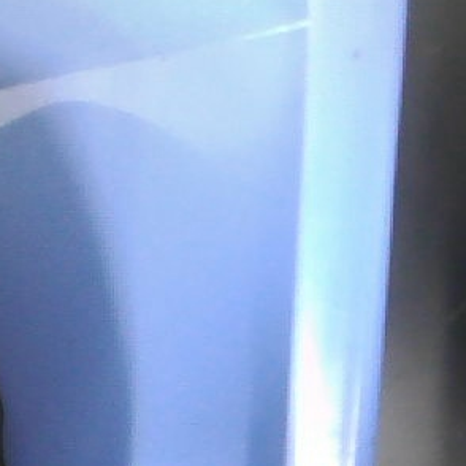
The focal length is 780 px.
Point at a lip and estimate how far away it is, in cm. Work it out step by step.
Pixel: (341, 217)
Opposite edges: (291, 358), (381, 362)
Apparent size = √((381 − 291)² + (362 − 358)²) = 90 px
True size ≈ 1.0 cm
Distance from the camera = focal length × true size ÷ apparent size = 780 × 1.0 ÷ 90 = 8.7 cm
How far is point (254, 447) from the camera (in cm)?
16.3
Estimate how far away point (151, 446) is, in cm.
17.7
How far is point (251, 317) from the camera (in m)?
0.16
